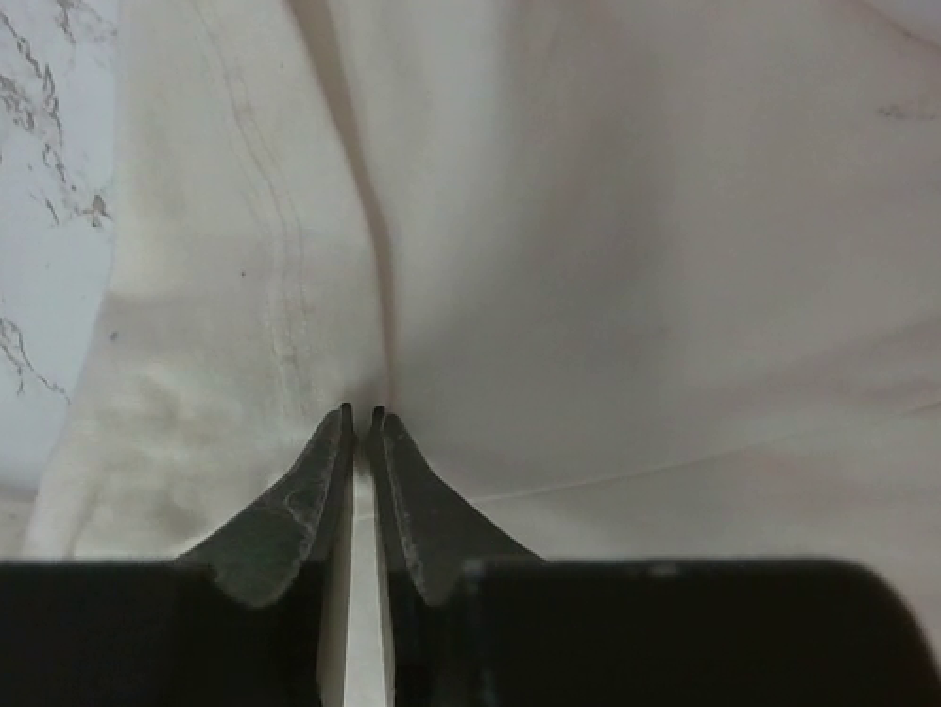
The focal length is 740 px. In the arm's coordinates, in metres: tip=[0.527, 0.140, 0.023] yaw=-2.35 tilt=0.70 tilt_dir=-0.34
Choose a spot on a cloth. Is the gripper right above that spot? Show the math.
Cloth: at (535, 163)
Where the gripper would land: (364, 426)
Offset right in the picture: about 0.032 m
Offset up in the picture: about 0.051 m
Picture right, in the arm's axes = (cos(yaw), sin(yaw)) = (cos(-2.35), sin(-2.35)) = (-0.703, -0.711)
Picture up, in the arm's axes = (-sin(yaw), cos(yaw)) = (0.711, -0.703)
Move = offset right * picture right + offset up * picture up = 0.032 * (-0.703, -0.711) + 0.051 * (0.711, -0.703) = (0.014, -0.059) m
New position = tip + move = (0.527, 0.140) + (0.014, -0.059) = (0.541, 0.081) m
Length of the move = sqrt(0.014^2 + (-0.059)^2) = 0.061 m
Lined up (within 0.02 m)? 0.061 >= 0.02, so no
